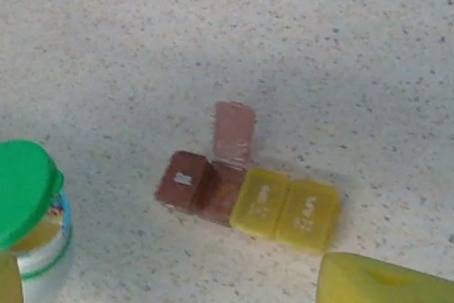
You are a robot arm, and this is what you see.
If you widened the canvas to add room next to the green cap near (x=1, y=192) on the side away from the raised red lid, which edge would you extend, left or right?
Answer:
left
Would a gripper moving from the green cap near (x=1, y=192) to the raised red lid need to go leftward in the frame?
Answer:
no
Sorting items by how far they are from the camera, farthest first, does the green cap near (x=1, y=192) come after the raised red lid?
Answer:
yes
